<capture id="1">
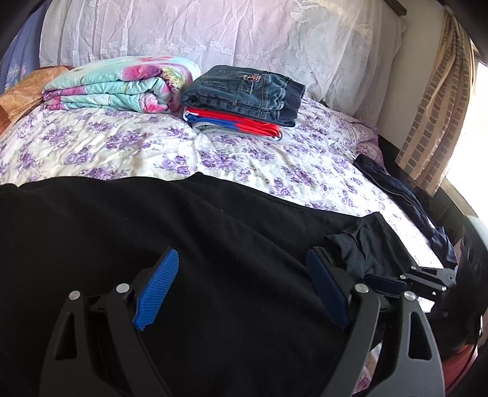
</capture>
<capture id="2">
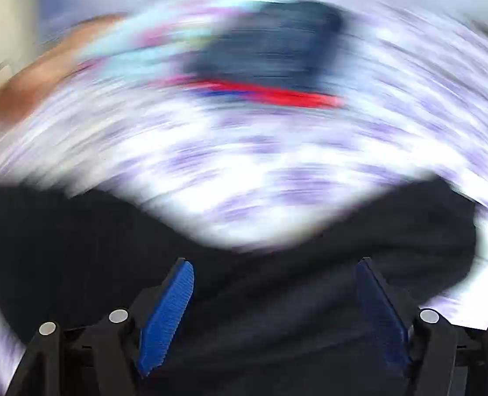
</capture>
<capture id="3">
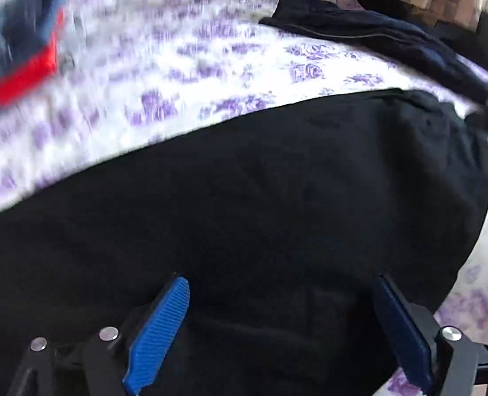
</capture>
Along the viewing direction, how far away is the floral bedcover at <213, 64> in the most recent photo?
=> 28.4 centimetres
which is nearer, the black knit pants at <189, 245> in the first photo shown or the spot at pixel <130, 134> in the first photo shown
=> the black knit pants at <189, 245> in the first photo shown
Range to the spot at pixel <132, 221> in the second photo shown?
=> 25.4 centimetres
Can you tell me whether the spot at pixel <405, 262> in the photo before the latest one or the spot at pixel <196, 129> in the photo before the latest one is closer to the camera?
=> the spot at pixel <405, 262> in the photo before the latest one
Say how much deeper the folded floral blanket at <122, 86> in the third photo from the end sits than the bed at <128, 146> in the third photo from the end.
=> 7.7 centimetres
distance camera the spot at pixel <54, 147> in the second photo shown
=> 33.1 centimetres
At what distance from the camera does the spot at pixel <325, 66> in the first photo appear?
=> 62.9 centimetres
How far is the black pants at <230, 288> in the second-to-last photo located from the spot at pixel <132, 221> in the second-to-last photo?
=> 12.1 centimetres
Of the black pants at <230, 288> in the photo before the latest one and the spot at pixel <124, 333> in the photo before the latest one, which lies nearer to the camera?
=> the spot at pixel <124, 333> in the photo before the latest one
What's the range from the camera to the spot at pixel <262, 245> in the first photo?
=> 16.0 centimetres
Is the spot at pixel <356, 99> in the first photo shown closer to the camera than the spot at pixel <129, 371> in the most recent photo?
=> no
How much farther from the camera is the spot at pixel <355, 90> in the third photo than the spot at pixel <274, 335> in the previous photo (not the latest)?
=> 6.9 centimetres
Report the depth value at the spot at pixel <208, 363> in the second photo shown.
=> 17.5 centimetres
